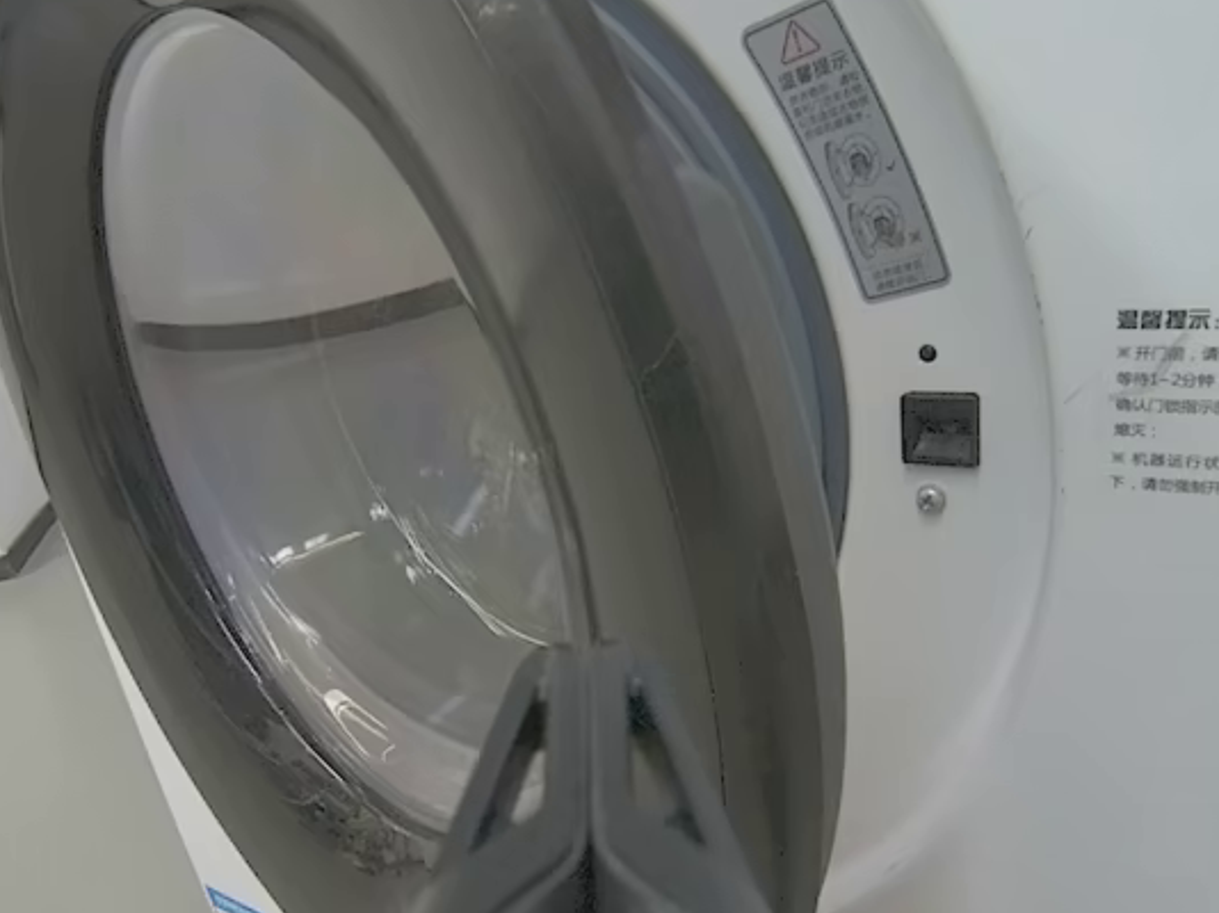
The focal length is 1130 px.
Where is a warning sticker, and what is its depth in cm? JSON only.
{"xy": [848, 151], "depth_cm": 31.6}
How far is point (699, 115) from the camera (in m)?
0.335
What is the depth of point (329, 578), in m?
0.539
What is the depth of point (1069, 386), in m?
0.291
